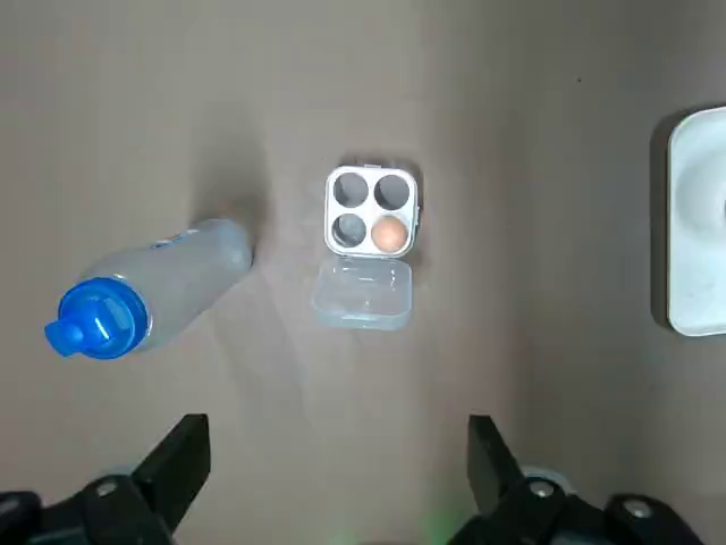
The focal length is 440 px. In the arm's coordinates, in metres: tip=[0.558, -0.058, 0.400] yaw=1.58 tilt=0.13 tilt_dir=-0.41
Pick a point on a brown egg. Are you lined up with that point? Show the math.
Brown egg: at (389, 233)
Where the gripper would land: (379, 246)
Gap right in the picture ≈ 0.012 m
Gap up in the picture ≈ 0.016 m
Picture right, in the arm's axes = (cos(yaw), sin(yaw)) = (cos(1.58), sin(1.58)) = (-0.009, 1.000)
Picture up, in the arm's axes = (-sin(yaw), cos(yaw)) = (-1.000, -0.009)
Move = gap right · picture right + gap up · picture up = 0.012 · (-0.009, 1.000) + 0.016 · (-1.000, -0.009) = (-0.016, 0.012) m
Goal = tip + move = (0.558, -0.058) + (-0.016, 0.012) = (0.542, -0.046) m
Length of the move = √((-0.016)² + 0.012²) = 0.02000 m
Lined up (within 0.02 m)? 0.02000 ≥ 0.02, so no
